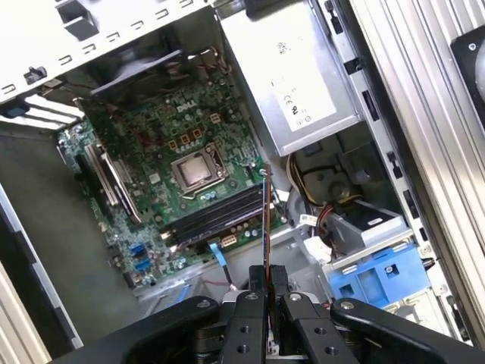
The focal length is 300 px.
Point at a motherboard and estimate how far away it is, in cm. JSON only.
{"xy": [169, 171], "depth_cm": 40.9}
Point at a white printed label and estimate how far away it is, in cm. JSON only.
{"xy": [301, 94], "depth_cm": 26.0}
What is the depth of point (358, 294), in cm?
26.2
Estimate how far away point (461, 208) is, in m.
0.299
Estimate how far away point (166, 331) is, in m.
0.095
